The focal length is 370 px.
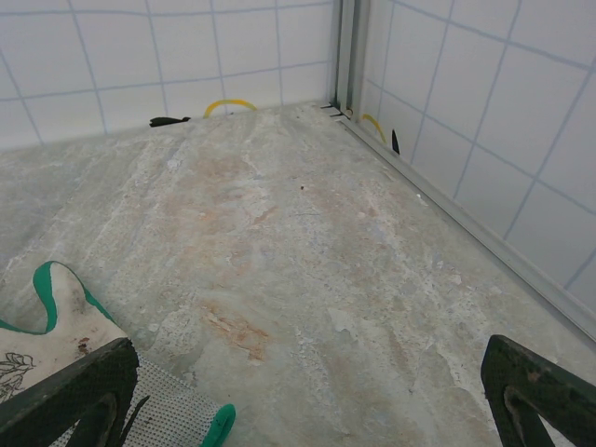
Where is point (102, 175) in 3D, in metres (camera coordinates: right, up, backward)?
(-0.187, 0.046, -0.340)

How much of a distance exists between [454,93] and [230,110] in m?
0.283

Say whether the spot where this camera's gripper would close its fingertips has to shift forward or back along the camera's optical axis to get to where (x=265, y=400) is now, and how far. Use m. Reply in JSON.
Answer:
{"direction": "forward", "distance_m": 0.087}

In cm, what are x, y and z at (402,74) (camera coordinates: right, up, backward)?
(11.7, 17.3, -42.1)

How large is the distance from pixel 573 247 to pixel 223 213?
276 millimetres

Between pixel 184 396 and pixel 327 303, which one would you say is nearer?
pixel 184 396

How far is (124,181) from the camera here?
33.3cm

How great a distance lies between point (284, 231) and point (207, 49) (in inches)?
11.17

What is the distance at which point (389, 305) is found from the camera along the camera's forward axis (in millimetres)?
228

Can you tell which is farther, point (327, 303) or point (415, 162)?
point (415, 162)

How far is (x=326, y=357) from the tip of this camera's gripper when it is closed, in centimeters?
11.4

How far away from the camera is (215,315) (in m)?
0.222

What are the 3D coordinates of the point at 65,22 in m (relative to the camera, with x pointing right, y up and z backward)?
(-0.242, 0.206, -0.370)

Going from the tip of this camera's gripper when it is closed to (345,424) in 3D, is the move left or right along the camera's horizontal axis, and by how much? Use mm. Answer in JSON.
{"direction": "right", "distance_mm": 19}

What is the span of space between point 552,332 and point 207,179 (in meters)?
0.287

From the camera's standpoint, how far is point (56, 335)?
186 mm

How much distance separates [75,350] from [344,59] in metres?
0.449

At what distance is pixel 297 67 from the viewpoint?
49.3 cm

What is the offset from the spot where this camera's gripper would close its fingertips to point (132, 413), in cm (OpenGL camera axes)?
(-7.5, -4.8, -6.2)

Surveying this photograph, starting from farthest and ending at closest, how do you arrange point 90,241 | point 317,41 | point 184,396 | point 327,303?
point 317,41
point 90,241
point 327,303
point 184,396

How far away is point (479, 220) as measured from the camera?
13.73 inches

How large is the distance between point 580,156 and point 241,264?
0.256 m

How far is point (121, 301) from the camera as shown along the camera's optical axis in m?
0.227

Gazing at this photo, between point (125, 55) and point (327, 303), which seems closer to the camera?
point (327, 303)

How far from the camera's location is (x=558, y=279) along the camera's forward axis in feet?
0.961

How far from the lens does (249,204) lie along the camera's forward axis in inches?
12.08

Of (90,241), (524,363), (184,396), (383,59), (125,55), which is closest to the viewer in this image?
(524,363)
